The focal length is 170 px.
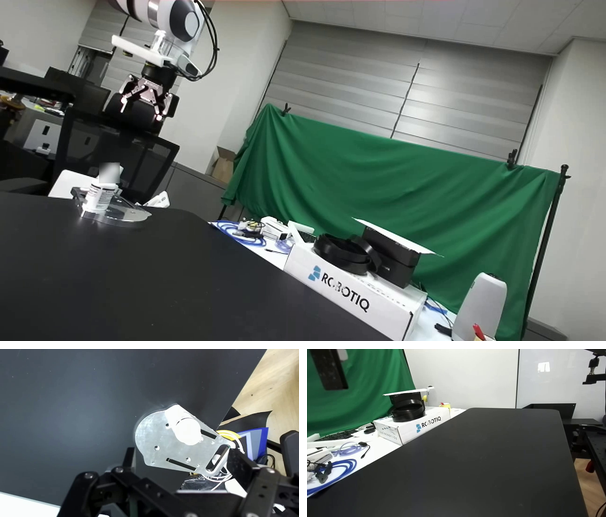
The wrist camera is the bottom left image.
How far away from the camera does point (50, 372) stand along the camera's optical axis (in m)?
0.392

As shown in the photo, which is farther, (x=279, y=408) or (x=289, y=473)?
(x=279, y=408)

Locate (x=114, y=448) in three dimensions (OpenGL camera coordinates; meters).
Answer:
(-0.101, -0.040, -0.478)

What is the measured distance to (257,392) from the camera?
125.5 centimetres

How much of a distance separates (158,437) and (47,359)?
31.4cm

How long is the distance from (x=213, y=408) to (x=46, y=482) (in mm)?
522

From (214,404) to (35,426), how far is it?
1.531 feet

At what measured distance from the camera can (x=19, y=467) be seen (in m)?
0.481

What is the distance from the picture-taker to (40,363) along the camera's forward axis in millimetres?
383

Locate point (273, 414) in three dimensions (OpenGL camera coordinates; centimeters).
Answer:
(95.9, 15.3, -133.5)

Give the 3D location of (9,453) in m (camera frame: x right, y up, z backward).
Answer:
(-0.380, -0.055, -0.462)

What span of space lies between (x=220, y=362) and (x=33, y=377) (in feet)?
1.435

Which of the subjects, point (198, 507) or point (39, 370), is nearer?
point (198, 507)

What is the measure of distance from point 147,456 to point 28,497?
1.290 ft

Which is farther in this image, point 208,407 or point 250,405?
point 250,405

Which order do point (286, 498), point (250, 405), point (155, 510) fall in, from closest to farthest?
point (155, 510)
point (286, 498)
point (250, 405)

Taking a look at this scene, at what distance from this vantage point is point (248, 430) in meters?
0.748

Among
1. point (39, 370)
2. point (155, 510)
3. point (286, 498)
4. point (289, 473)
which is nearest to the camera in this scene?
point (155, 510)

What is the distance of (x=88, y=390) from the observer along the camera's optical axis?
412 mm

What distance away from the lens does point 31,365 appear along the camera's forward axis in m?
0.383

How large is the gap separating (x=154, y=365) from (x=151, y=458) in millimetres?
240

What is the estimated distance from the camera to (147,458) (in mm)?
476

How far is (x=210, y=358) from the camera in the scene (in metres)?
0.407
